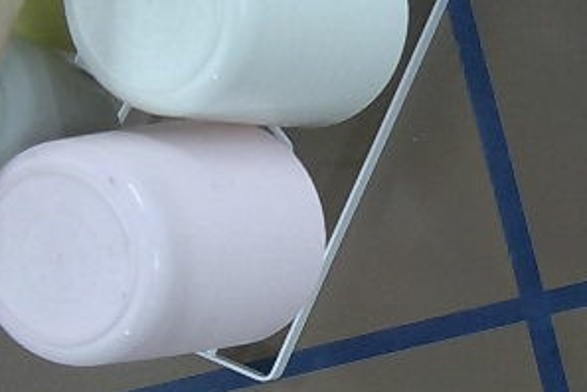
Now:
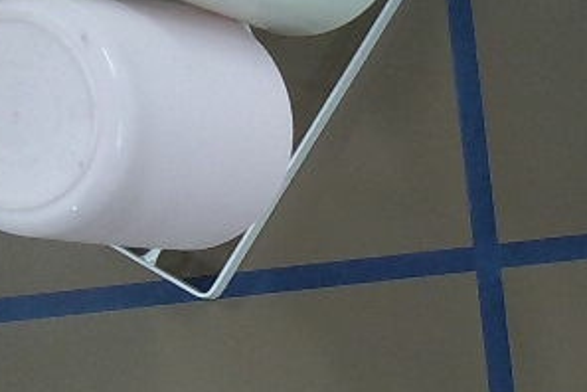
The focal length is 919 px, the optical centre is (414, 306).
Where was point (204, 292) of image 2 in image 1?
[265, 374]
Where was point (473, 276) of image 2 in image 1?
[523, 325]
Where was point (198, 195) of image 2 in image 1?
[239, 301]
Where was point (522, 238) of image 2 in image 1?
[567, 283]
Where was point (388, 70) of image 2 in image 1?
[414, 137]
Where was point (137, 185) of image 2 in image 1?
[178, 305]
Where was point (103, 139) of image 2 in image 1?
[141, 270]
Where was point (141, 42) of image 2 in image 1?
[165, 172]
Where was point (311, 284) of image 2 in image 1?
[366, 354]
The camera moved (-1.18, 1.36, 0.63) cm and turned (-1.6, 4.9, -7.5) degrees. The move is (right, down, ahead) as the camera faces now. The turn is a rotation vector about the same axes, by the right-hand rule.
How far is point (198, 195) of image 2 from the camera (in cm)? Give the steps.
Match in image 1: (239, 301)
Lens distortion: small
Corrected for the turn = (239, 301) rotated by (1.6, -4.9, 7.5) degrees = (160, 247)
Shift in y = 247 − 195 = 52 px
Pixels from centre = 247 − 306 = -59 px
Depth = (focal length × move down − pixels from centre × move ahead) / shift = (919 × 1.36 − (-59) × 0.63) / 52 = (1249.84 − (-37.17)) / 52 = 1287.01 / 52 = 24.8 cm
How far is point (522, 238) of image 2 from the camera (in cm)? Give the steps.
Match in image 1: (567, 283)
Lens distortion: small
Corrected for the turn = (567, 283) rotated by (1.6, -4.9, 7.5) degrees = (491, 273)
Shift in y = 273 − 238 = 35 px
Pixels from centre = 273 − 306 = -33 px
Depth = (focal length × move down − pixels from centre × move ahead) / shift = (919 × 1.36 − (-33) × 0.63) / 35 = (1249.84 − (-20.79)) / 35 = 1270.63 / 35 = 36.3 cm
